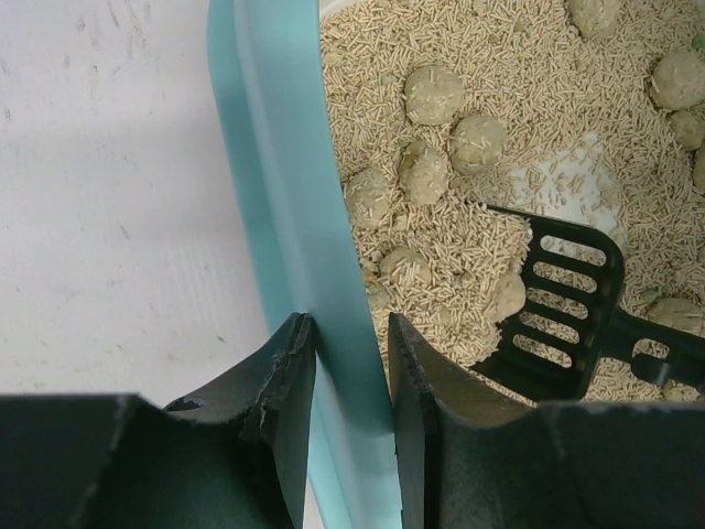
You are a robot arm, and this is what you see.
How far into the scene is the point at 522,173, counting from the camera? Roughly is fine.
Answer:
27 centimeters from the camera.
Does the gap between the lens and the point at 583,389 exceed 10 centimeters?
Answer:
yes
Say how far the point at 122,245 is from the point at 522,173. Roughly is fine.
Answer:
About 25 centimeters.
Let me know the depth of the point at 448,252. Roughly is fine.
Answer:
26 centimeters, roughly.
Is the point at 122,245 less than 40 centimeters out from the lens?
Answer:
yes
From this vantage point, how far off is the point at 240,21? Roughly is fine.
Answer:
About 12 centimeters from the camera.
